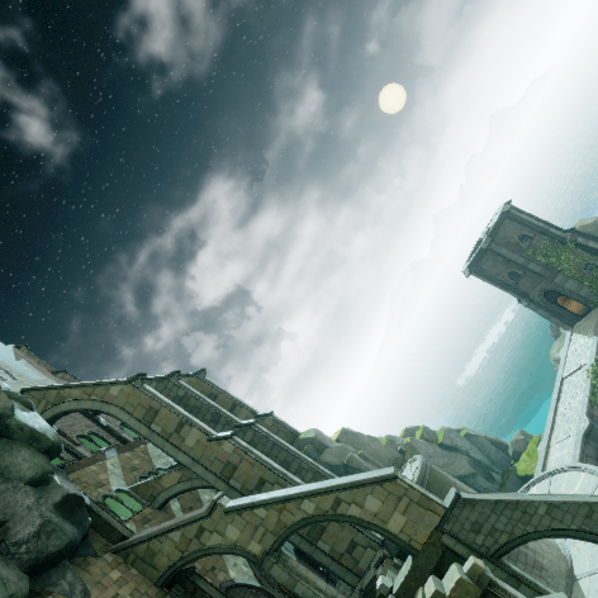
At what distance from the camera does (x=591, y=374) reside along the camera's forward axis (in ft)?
86.8

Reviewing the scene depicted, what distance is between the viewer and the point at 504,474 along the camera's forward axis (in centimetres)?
2963

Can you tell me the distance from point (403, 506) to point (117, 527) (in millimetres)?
12514

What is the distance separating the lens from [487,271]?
35.8 meters

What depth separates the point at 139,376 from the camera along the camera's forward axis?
2254 centimetres

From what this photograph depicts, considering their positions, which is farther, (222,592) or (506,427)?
(506,427)

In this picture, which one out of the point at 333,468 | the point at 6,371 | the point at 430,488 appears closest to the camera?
the point at 430,488

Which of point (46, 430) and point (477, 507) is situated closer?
point (477, 507)

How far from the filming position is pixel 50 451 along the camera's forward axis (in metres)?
17.1

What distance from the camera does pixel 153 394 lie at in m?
22.3

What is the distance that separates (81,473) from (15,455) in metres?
5.86

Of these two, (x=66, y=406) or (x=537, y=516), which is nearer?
(x=537, y=516)

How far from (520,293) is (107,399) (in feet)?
108

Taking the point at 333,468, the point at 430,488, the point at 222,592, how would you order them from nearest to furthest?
1. the point at 222,592
2. the point at 430,488
3. the point at 333,468

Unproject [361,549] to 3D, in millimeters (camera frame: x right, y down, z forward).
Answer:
(3055, 12290, 19211)

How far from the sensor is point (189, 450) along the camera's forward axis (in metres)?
21.4

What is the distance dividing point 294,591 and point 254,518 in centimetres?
312

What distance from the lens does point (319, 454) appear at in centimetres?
2748

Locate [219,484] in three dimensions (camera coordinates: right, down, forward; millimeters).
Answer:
(-4176, 9817, 20802)

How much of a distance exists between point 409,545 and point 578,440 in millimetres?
15172

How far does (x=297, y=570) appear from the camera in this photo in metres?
15.7

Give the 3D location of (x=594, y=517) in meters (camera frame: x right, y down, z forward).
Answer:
(10.60, 7.88, 14.18)

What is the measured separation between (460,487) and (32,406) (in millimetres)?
21532
